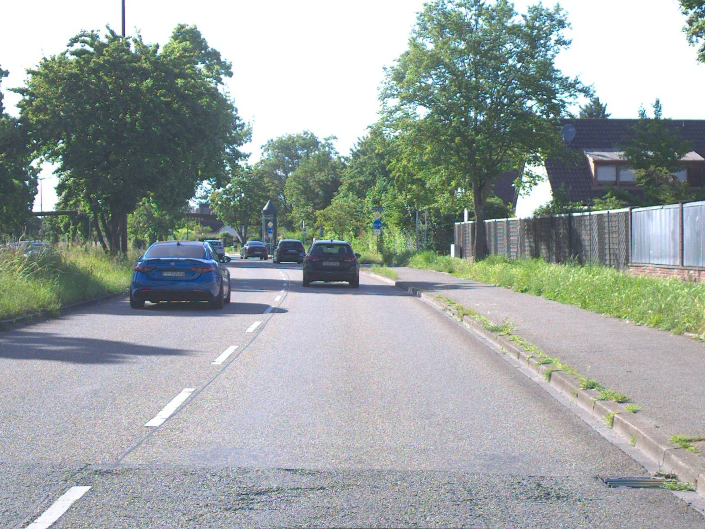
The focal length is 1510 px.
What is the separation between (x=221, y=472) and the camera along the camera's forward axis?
33.0 ft

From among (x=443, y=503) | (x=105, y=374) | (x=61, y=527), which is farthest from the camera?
(x=105, y=374)

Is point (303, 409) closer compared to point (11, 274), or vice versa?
point (303, 409)

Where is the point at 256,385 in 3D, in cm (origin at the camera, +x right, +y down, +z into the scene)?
(-102, 127, 1602)

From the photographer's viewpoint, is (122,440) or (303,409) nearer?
(122,440)

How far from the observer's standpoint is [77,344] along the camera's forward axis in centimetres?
2123

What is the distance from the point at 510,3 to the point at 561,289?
25.5m

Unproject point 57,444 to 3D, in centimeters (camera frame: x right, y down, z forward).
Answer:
(-219, 133, 1127)

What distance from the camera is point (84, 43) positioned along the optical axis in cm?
5133

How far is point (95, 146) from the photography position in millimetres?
49878

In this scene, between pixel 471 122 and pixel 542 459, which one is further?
pixel 471 122

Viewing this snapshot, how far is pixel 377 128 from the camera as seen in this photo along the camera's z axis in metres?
60.7

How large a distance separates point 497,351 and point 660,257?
22.6m

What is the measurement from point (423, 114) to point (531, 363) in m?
44.1

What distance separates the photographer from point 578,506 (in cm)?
908

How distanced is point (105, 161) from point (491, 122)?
1459 cm

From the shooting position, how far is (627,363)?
1758cm

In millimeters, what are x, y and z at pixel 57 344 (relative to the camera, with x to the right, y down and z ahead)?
(-4140, 1114, 21213)

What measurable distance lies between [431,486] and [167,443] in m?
2.65

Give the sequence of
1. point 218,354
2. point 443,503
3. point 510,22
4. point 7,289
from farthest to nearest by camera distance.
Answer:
point 510,22 > point 7,289 > point 218,354 > point 443,503

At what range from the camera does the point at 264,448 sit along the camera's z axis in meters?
11.2

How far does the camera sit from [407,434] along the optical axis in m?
12.2

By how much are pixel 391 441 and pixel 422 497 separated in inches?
96.9
